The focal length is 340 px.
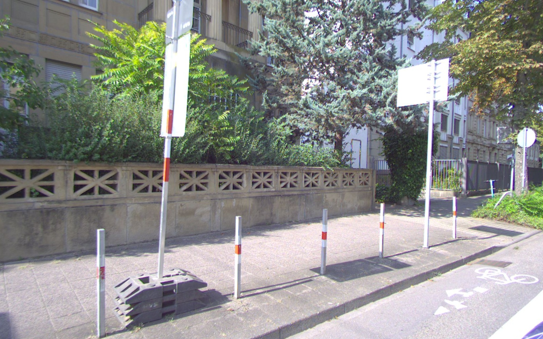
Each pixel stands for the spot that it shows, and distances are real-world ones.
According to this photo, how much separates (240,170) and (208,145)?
1.15m

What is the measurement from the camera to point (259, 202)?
777cm

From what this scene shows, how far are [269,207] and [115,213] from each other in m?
3.61

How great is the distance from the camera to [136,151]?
574cm

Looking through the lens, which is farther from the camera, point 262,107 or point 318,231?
point 262,107

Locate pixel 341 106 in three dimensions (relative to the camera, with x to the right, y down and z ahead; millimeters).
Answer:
(1793, -1570, 8800)

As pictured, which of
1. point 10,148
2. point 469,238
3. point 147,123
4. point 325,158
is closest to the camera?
point 10,148

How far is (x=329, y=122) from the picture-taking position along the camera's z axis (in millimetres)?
9283

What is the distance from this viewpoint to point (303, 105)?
30.9 feet

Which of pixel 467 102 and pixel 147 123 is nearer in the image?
pixel 147 123

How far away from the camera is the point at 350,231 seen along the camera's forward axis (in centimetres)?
756

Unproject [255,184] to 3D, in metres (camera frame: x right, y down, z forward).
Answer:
(-0.38, 0.33, 7.75)

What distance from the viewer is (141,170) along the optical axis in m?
6.17

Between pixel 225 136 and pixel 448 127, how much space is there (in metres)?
32.7

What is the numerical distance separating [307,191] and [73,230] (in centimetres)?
568

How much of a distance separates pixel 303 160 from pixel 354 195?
280cm

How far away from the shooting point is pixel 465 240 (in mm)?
7265

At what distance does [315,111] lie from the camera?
923 centimetres

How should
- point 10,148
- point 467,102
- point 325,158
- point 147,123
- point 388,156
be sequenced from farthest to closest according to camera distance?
1. point 467,102
2. point 388,156
3. point 325,158
4. point 147,123
5. point 10,148

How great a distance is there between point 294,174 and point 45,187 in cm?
549

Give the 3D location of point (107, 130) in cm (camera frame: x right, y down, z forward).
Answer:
(-257, -58, 516)

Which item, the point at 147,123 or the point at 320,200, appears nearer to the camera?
the point at 147,123

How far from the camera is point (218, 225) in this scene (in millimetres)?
6994
